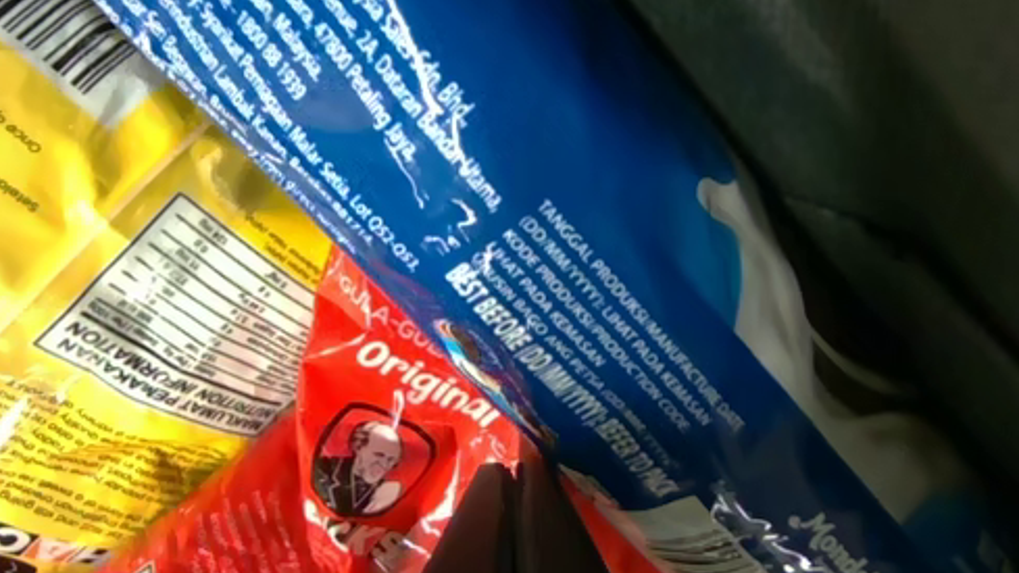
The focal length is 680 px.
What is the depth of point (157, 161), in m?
0.096
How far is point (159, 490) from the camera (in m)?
0.123
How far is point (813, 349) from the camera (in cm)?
7.4
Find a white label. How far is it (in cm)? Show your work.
Position in the image: (184, 328)
Opposite edges: (109, 269), (286, 402)
Span in the image = sqrt((286 - 109)^2 + (402 - 269)^2) = 221 px
Physical span: about 3.6 cm
Distance = focal length * physical span / span in the image = 680 * 3.6 / 221 = 11.1 cm
